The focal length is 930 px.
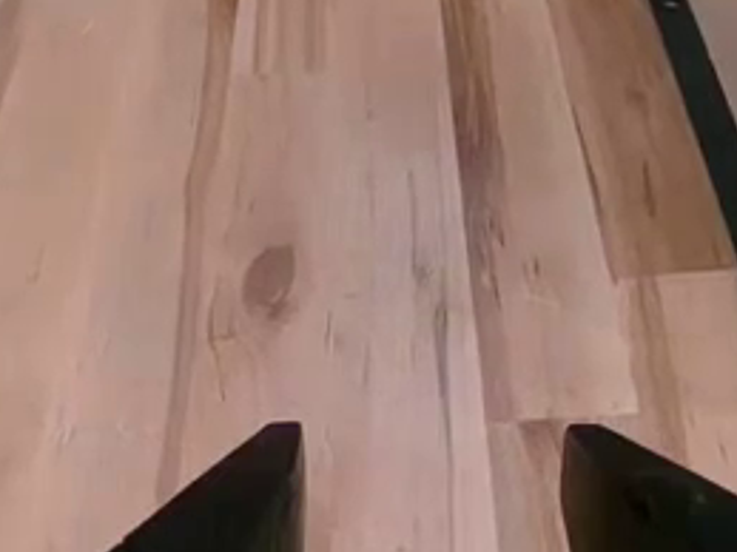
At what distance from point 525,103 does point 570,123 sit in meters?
0.02

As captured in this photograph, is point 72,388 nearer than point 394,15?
Yes

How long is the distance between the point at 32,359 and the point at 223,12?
0.612 ft

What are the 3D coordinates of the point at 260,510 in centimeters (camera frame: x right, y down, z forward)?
(-0.9, 2.1, 8.0)

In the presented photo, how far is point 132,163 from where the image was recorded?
13.80 inches

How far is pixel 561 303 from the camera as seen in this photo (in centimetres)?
29.1

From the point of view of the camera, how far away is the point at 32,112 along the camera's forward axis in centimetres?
37.5

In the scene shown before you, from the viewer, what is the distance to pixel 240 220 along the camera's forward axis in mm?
326

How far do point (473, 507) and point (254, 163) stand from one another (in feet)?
0.52

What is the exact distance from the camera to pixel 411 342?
0.940ft

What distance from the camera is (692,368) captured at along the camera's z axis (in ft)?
0.89

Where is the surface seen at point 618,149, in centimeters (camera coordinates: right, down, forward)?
(8.9, -4.5, 33.2)

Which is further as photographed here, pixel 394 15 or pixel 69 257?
pixel 394 15

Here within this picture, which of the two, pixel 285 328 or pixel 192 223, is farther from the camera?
pixel 192 223

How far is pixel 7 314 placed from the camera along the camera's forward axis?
30.8cm

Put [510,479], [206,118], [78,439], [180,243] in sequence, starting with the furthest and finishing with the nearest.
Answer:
1. [206,118]
2. [180,243]
3. [78,439]
4. [510,479]

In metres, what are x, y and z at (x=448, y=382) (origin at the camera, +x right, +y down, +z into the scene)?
(0.024, 0.032, 0.276)

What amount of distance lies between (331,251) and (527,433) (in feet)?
0.31

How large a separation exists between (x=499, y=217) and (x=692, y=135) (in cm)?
7.9

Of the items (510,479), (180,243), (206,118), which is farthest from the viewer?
(206,118)

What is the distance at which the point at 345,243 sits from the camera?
0.32 metres

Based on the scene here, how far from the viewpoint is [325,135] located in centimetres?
35.0

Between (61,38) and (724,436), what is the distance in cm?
31.5
